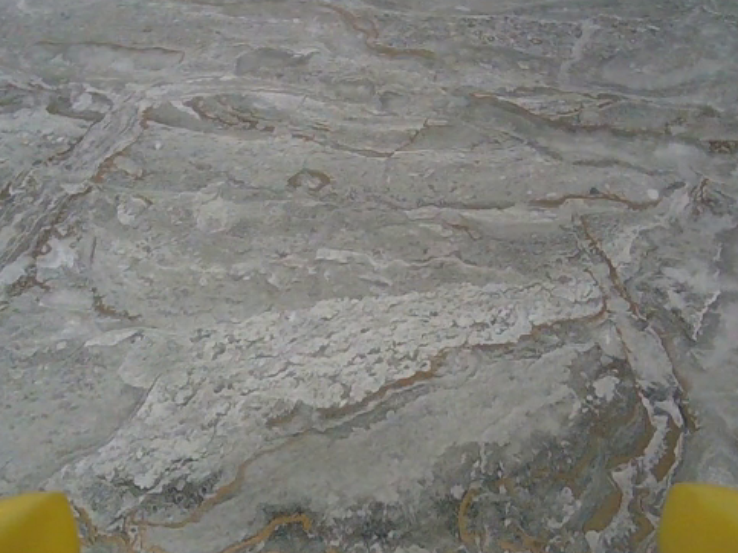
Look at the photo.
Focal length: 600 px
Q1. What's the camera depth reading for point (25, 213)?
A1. 204mm from the camera.

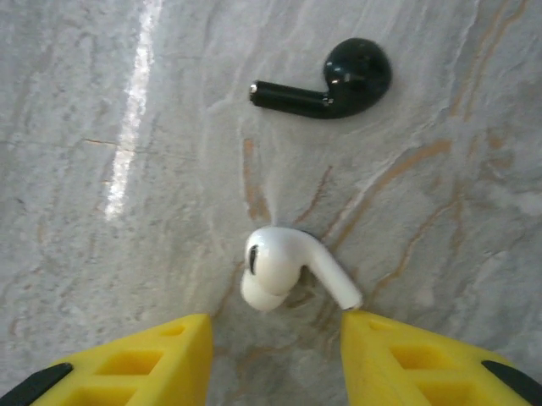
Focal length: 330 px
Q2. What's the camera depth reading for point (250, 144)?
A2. 87mm from the camera.

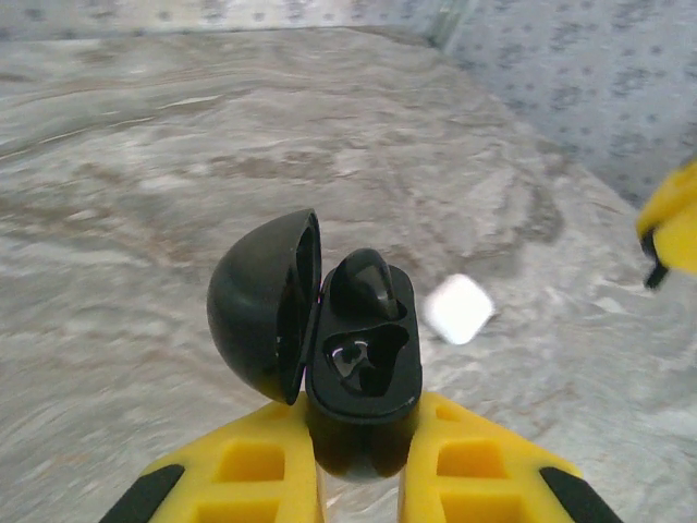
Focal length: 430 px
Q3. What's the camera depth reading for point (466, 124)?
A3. 555mm from the camera.

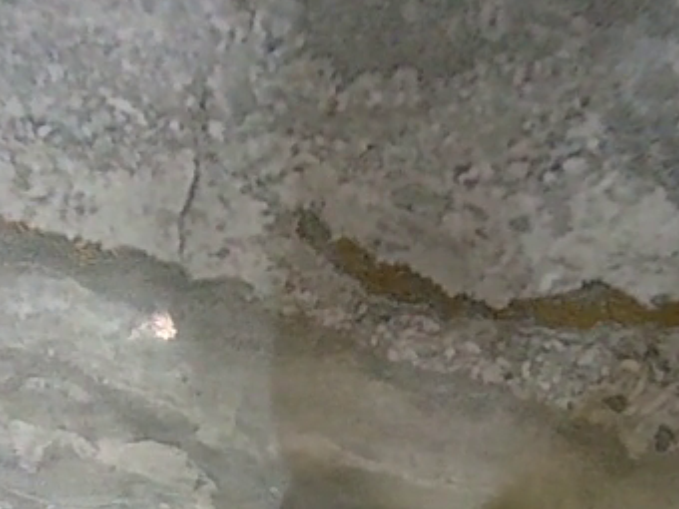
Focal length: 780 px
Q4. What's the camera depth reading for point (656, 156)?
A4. 63mm from the camera.

